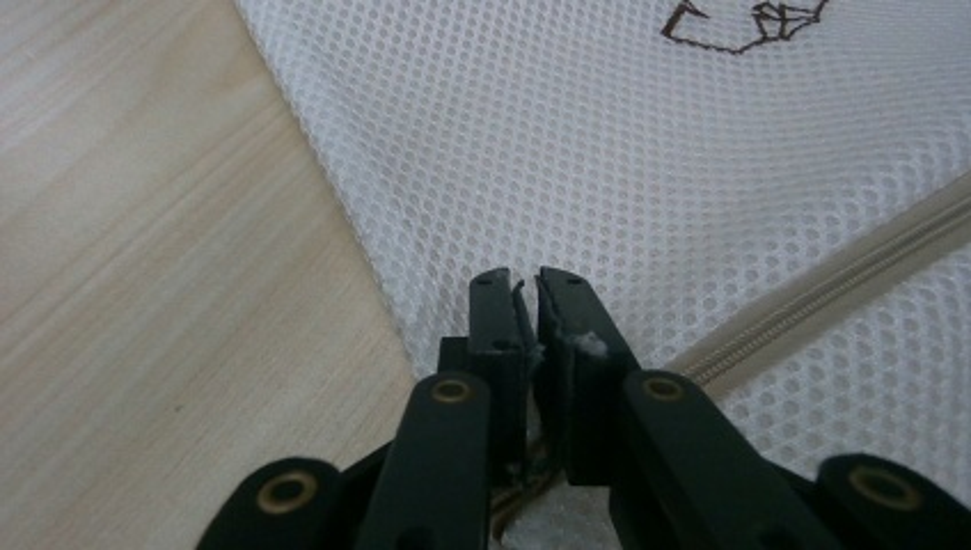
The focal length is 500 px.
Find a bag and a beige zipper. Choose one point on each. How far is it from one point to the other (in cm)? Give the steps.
Bag: pixel (688, 147), depth ~ 13.3 cm
Beige zipper: pixel (825, 299), depth ~ 9.8 cm
Offset across the image ~ 4.1 cm
Depth offset = 13.3 - 9.8 = 3.5 cm
Distance = sqrt(offset across the image**2 + depth offset**2) = sqrt(4.1**2 + 3.5**2) = 5.4 cm
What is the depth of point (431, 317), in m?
0.098
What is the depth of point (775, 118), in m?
0.138
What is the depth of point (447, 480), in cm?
5.5
